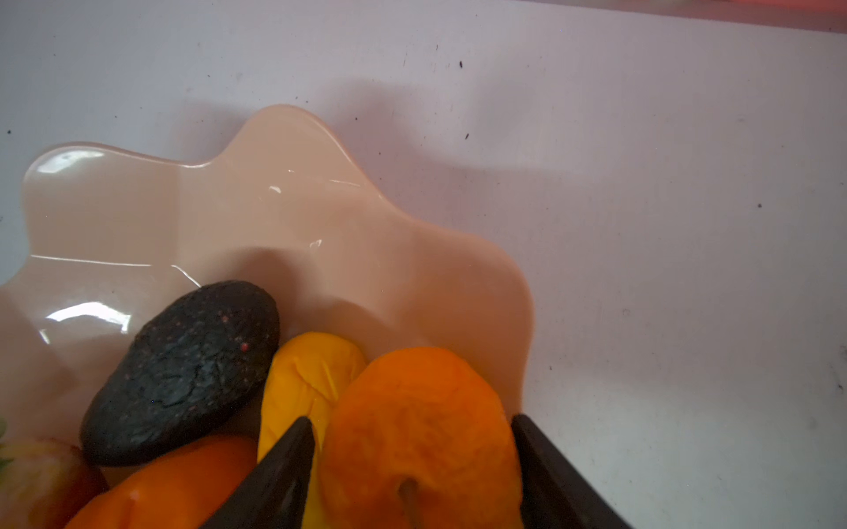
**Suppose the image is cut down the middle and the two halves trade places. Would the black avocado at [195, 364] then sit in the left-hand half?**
no

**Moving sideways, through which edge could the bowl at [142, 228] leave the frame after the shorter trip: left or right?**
left

